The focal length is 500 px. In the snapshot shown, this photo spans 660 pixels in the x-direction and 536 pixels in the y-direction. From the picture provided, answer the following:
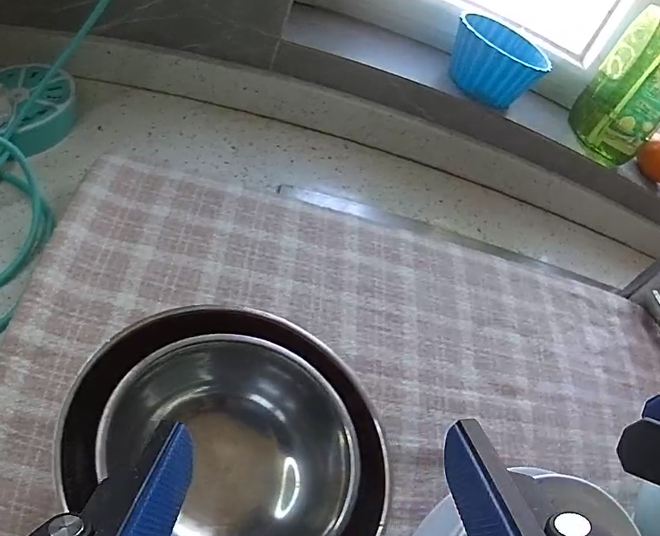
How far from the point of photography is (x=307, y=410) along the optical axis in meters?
0.22

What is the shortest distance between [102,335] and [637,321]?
50.3 centimetres

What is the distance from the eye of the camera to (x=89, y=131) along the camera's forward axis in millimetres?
408

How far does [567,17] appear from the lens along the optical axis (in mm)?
528

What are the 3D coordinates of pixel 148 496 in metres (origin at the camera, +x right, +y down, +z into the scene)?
(-0.035, 0.043, 0.083)

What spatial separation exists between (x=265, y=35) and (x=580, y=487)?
45.5 cm

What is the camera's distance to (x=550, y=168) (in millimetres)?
537

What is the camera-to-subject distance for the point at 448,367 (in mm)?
338

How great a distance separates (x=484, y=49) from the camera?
1.463ft

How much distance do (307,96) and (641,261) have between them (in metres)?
0.50

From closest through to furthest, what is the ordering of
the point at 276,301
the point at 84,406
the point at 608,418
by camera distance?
the point at 84,406 → the point at 276,301 → the point at 608,418

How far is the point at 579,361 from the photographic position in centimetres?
38.7

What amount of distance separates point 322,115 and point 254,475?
378mm

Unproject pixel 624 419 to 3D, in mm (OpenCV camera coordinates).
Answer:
(260, 129, 365)

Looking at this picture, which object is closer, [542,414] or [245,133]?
[542,414]

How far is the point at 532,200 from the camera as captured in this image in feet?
1.84

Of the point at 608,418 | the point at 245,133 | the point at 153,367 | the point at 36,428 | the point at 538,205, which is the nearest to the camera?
the point at 153,367

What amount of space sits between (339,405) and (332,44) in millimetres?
381

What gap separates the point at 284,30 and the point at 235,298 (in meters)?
0.29

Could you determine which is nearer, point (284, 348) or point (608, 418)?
point (284, 348)

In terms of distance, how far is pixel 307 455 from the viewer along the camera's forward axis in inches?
8.49

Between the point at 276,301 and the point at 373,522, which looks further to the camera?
the point at 276,301

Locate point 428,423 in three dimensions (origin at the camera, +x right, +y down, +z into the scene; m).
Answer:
(0.064, 0.100, 0.305)
